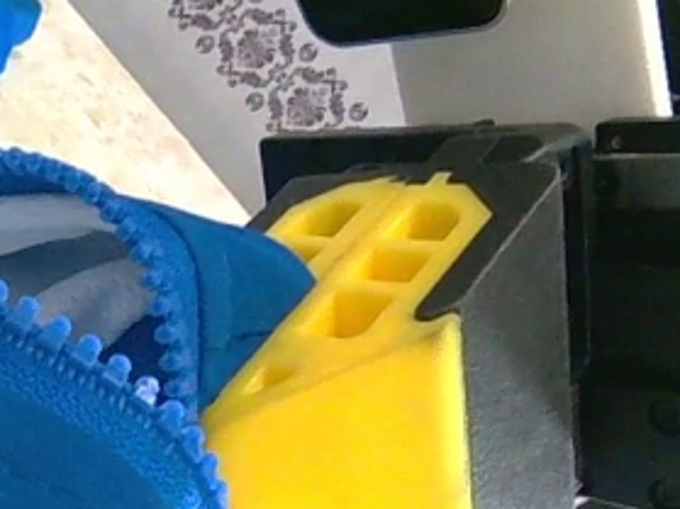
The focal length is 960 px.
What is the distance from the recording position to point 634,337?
170mm

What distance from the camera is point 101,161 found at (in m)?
0.565

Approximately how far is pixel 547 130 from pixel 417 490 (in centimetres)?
7.0

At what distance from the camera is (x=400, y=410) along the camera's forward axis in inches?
4.95

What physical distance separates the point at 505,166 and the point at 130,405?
0.285ft

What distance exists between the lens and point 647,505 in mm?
174

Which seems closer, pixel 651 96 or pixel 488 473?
pixel 488 473

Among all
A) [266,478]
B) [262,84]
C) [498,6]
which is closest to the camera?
[266,478]

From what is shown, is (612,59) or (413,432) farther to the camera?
(612,59)

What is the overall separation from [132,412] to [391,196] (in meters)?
0.080

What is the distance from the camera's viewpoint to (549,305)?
0.148m

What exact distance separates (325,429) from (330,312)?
19mm

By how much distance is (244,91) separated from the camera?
0.754 m

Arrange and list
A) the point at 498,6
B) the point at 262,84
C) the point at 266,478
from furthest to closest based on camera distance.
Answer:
the point at 262,84 > the point at 498,6 > the point at 266,478

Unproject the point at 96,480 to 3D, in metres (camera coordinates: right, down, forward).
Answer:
(-0.022, 0.020, 0.083)

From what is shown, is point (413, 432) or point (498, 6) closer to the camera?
point (413, 432)

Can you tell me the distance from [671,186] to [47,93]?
1.552 feet

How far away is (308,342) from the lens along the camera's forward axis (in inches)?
5.14

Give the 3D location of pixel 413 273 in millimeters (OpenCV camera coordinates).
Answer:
(10, 3, 141)

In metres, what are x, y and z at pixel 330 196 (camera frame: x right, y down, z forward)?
(-0.002, -0.010, 0.167)

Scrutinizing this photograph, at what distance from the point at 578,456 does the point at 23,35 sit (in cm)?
45.0

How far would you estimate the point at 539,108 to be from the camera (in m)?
0.181

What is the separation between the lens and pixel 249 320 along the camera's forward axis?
0.129 metres
